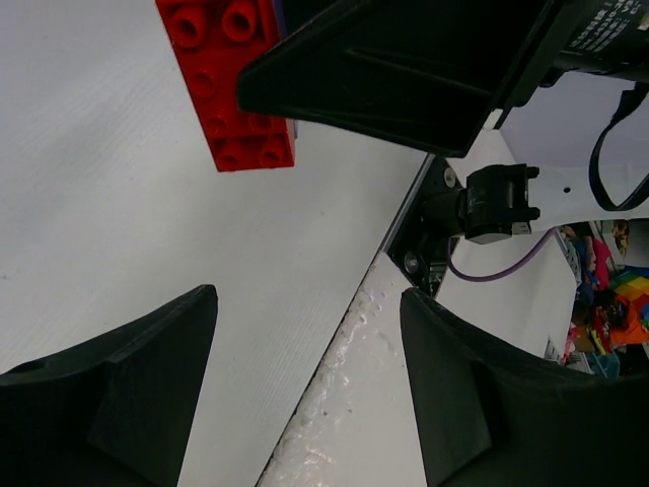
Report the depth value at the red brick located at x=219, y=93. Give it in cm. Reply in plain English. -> Relative to the camera, the red brick located at x=219, y=93 sits at a depth of 13.2 centimetres.
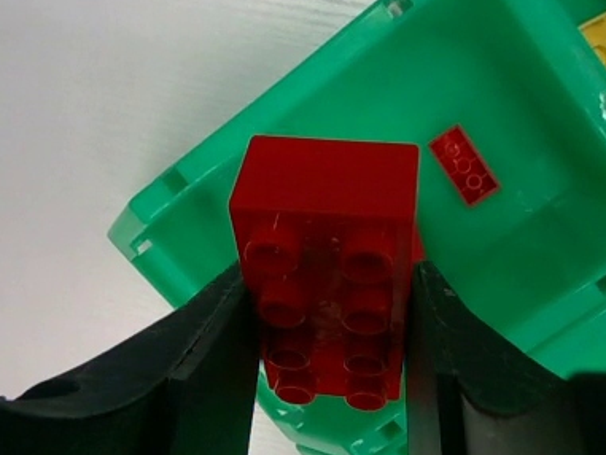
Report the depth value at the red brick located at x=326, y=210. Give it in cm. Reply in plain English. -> Relative to the camera, the red brick located at x=326, y=210 sits at a depth of 10.0 centimetres.
